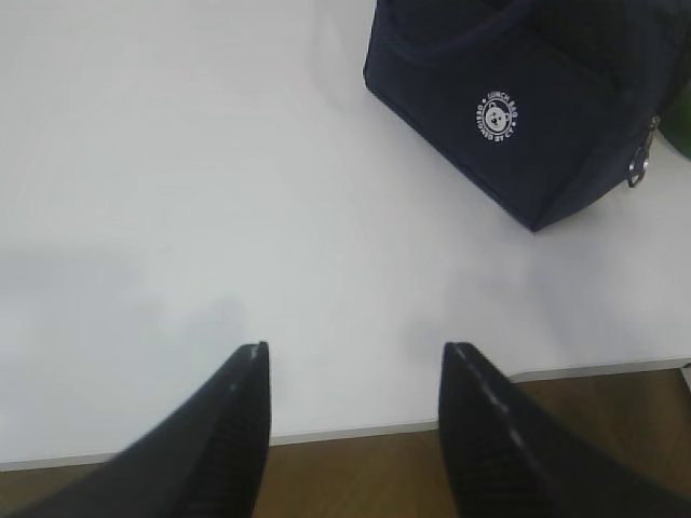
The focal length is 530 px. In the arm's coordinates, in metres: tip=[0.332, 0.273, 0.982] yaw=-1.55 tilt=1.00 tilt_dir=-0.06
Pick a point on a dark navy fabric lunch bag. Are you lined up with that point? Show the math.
Dark navy fabric lunch bag: pixel (541, 96)
Spot straight below the gripper: below the image
Error right in the image ≈ 0.116 m
Error up in the image ≈ 0.205 m
Image right, in the arm's axes = (cos(yaw), sin(yaw)) = (cos(-1.55), sin(-1.55)) = (0.021, -1.000)
Image up, in the arm's axes = (-sin(yaw), cos(yaw)) = (1.000, 0.021)
Move = error right × image right + error up × image up = 0.116 × (0.021, -1.000) + 0.205 × (1.000, 0.021) = (0.207, -0.112) m
Goal = tip + move = (0.332, 0.273) + (0.207, -0.112) = (0.539, 0.161) m
Length of the move = √(0.207² + (-0.112)²) = 0.235 m
Lined up (within 0.02 m)? 0.235 ≥ 0.02, so no
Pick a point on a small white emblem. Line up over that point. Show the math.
Small white emblem: pixel (498, 112)
Spot straight below the gripper: below the image
Error right in the image ≈ 0.103 m
Error up in the image ≈ 0.221 m
Image right, in the arm's axes = (cos(yaw), sin(yaw)) = (cos(-1.55), sin(-1.55)) = (0.021, -1.000)
Image up, in the arm's axes = (-sin(yaw), cos(yaw)) = (1.000, 0.021)
Move = error right × image right + error up × image up = 0.103 × (0.021, -1.000) + 0.221 × (1.000, 0.021) = (0.223, -0.098) m
Goal = tip + move = (0.332, 0.273) + (0.223, -0.098) = (0.555, 0.175) m
Length of the move = √(0.223² + (-0.098)²) = 0.244 m
Lined up before the move (within 0.02 m)? 0.244 ≥ 0.02, so no
